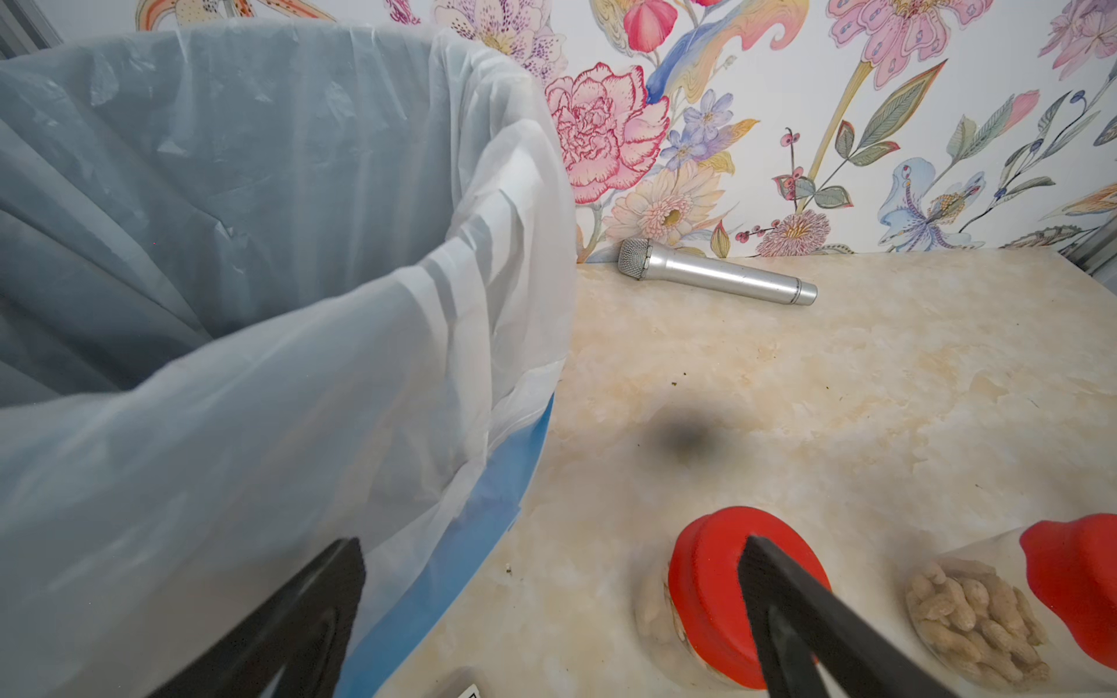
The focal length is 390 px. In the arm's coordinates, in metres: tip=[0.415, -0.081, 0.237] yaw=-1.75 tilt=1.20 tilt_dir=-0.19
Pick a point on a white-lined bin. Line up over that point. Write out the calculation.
White-lined bin: at (483, 242)
Where the gripper would land: (540, 657)
Offset right in the image ≈ -0.021 m
Offset up in the image ≈ 0.065 m
Image right, in the arm's axes = (cos(yaw), sin(yaw)) = (cos(-1.75), sin(-1.75)) = (-0.178, -0.984)
Image up, in the arm's axes = (-sin(yaw), cos(yaw)) = (0.984, -0.178)
Move = offset right * image right + offset up * image up = -0.021 * (-0.178, -0.984) + 0.065 * (0.984, -0.178) = (0.068, 0.009) m
New position = tip + move = (0.415, -0.081) + (0.068, 0.009) = (0.483, -0.072) m
Length of the move = sqrt(0.068^2 + 0.009^2) = 0.069 m
Lined up already (within 0.02 m)? 0.069 >= 0.02, so no
